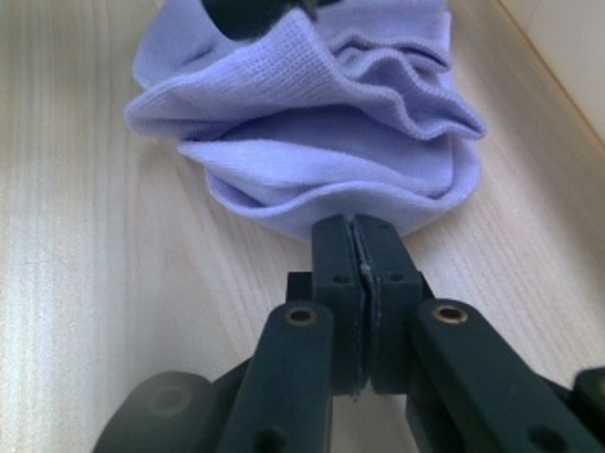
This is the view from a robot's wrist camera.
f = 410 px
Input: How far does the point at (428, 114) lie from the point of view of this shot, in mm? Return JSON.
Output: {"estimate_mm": 101}
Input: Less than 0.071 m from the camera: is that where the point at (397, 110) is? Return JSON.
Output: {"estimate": false}
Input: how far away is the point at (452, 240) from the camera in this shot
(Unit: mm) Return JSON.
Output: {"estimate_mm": 115}
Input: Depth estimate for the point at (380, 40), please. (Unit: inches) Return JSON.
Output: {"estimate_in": 4.4}
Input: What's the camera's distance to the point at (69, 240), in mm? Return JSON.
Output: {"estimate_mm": 125}
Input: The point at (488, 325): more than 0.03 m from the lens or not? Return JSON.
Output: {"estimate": true}
